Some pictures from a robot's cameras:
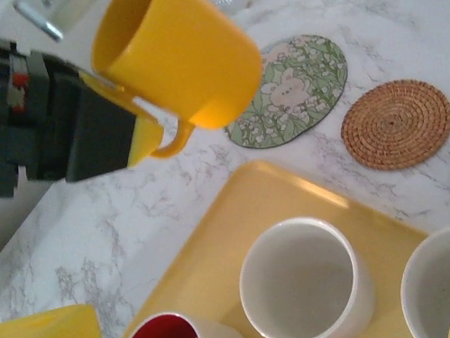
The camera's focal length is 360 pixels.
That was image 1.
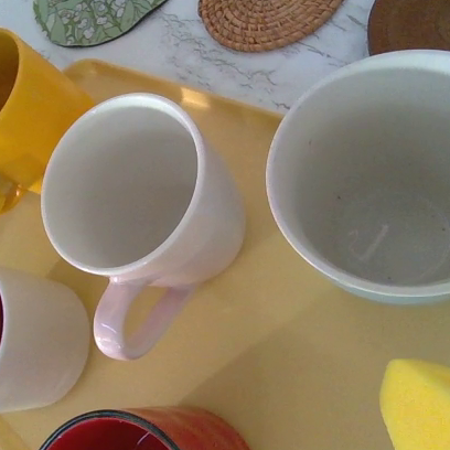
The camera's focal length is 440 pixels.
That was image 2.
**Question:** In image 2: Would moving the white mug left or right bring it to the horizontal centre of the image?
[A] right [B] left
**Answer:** [A] right

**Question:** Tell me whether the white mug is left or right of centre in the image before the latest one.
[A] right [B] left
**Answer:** [A] right

